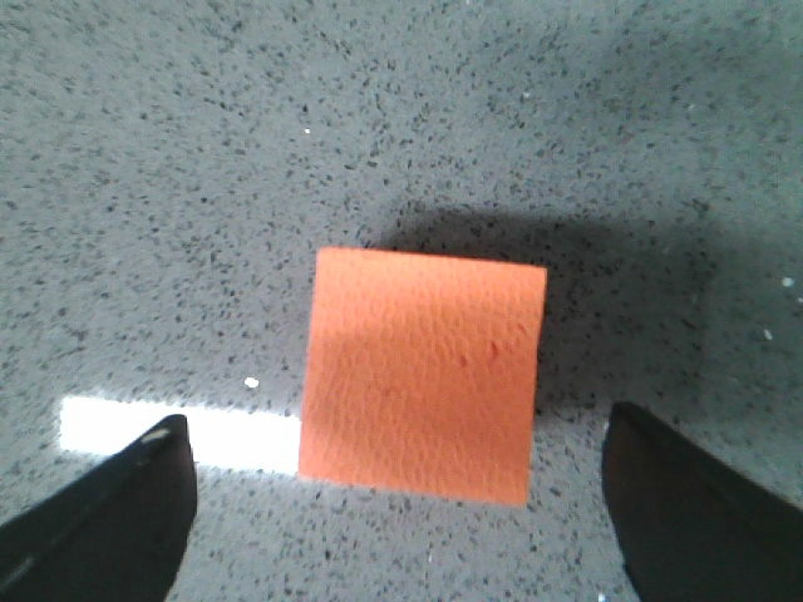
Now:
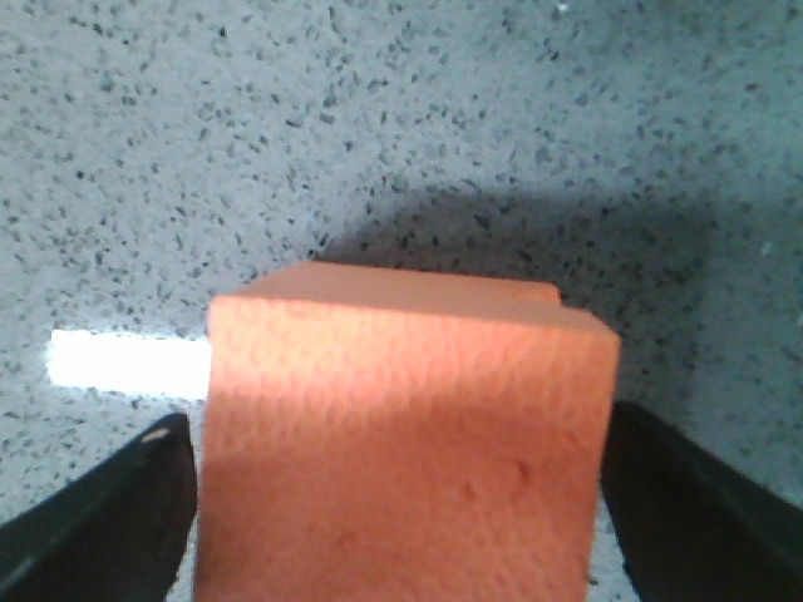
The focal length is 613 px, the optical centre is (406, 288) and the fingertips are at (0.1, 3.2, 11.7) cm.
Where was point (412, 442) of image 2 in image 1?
[430, 331]
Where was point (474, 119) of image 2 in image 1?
[470, 165]
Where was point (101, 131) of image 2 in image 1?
[220, 171]
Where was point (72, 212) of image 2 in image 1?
[196, 225]
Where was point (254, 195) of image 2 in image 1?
[321, 214]
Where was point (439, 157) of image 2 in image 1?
[446, 189]
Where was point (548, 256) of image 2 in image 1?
[520, 255]
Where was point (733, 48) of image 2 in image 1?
[637, 120]
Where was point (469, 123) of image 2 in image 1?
[466, 167]
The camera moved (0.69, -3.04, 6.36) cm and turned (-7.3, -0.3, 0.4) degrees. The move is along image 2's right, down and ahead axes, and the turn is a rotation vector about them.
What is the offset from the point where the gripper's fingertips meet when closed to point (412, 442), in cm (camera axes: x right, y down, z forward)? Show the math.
Match in image 1: (430, 331)
Lens distortion: small
Corrected for the turn = (430, 331) rotated by (7.3, 0.3, -0.4) degrees = (433, 253)
Parallax in y = 253 - 442 = -189 px
Pixels from centre = 253 - 288 = -35 px
Depth = (focal length * move down - pixels from centre * move ahead) / parallax = (613 * (-3.04) - (-35) * 6.36) / (-189) = (-1863.52 - (-222.6)) / (-189) = -1640.92 / (-189) = 8.7 cm
Right of the camera = (x - centre x) * depth / focal length = (412 - 406) * 8.7 / 613 = 0.1 cm
Down from the camera = (y - centre y) * depth / focal length = (442 - 288) * 8.7 / 613 = 2.2 cm
From the fingertips = (right, down, depth) - fingertips = (0.1, 2.2, 8.7) - (0.1, 3.2, 11.7) = (0.0, -1.0, -3.0) cm
Between the fingers? no
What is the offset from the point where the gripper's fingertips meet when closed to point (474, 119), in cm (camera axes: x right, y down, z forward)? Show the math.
Match in image 1: (470, 165)
Lens distortion: small
Corrected for the turn = (470, 165) rotated by (7.3, 0.3, -0.4) degrees = (474, 81)
Parallax in y = 81 - 119 = -38 px
Pixels from centre = 81 - 288 = -207 px
Depth = (focal length * move down - pixels from centre * move ahead) / parallax = (613 * (-3.04) - (-207) * 6.36) / (-38) = (-1863.52 - (-1316.52)) / (-38) = -547 / (-38) = 14.4 cm
Right of the camera = (x - centre x) * depth / focal length = (474 - 406) * 14.4 / 613 = 1.6 cm
Down from the camera = (y - centre y) * depth / focal length = (119 - 288) * 14.4 / 613 = -4.0 cm
From the fingertips = (right, down, depth) - fingertips = (1.6, -4.0, 14.4) - (0.1, 3.2, 11.7) = (1.5, -7.2, 2.7) cm
Between the fingers? no
